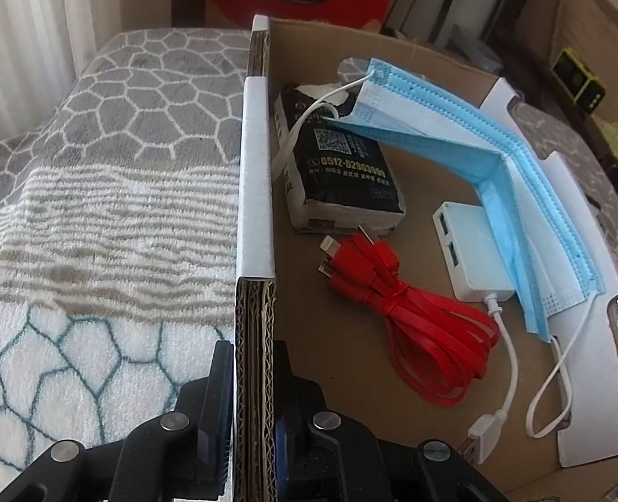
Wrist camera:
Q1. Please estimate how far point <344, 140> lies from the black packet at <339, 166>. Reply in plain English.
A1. From point <344, 140> to the black packet at <339, 166> it is 1.9 centimeters.

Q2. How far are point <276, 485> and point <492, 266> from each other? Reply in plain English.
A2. A string stretched from point <276, 485> to point <492, 266> would measure 15.3 centimeters.

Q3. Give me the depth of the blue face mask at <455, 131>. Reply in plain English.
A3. The camera's distance to the blue face mask at <455, 131> comes out to 16.7 centimeters.

